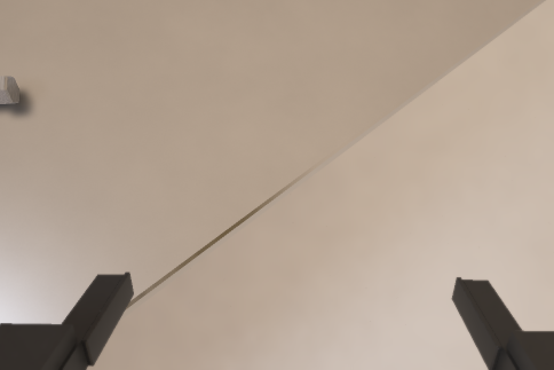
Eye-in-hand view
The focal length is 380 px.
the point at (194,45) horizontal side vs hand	left
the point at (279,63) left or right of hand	left
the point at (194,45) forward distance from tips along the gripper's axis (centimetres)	17.2
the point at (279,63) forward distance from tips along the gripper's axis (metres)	0.175
